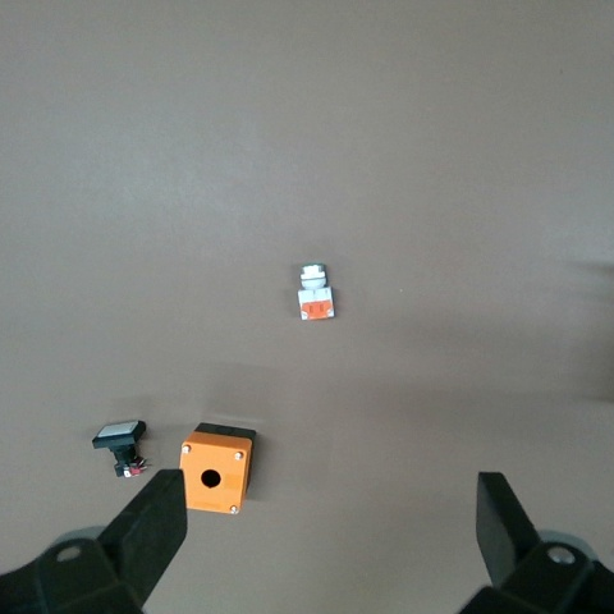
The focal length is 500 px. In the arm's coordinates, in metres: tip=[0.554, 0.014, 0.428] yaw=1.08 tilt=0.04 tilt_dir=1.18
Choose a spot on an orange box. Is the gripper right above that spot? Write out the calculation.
Orange box: at (218, 453)
Spot straight below the gripper: (338, 334)
Gap right in the picture ≈ -0.135 m
Gap up in the picture ≈ -0.123 m
Picture right, in the arm's axes = (cos(yaw), sin(yaw)) = (cos(1.08), sin(1.08)) = (0.471, 0.882)
Picture up, in the arm's axes = (-sin(yaw), cos(yaw)) = (-0.882, 0.471)
Move = gap right × picture right + gap up × picture up = -0.135 × (0.471, 0.882) + (-0.123) × (-0.882, 0.471) = (0.045, -0.177) m
Goal = tip + move = (0.554, 0.014) + (0.045, -0.177) = (0.599, -0.163) m
Distance to move = √(0.045² + (-0.177)²) = 0.183 m
Lined up (within 0.02 m)? 0.183 ≥ 0.02, so no
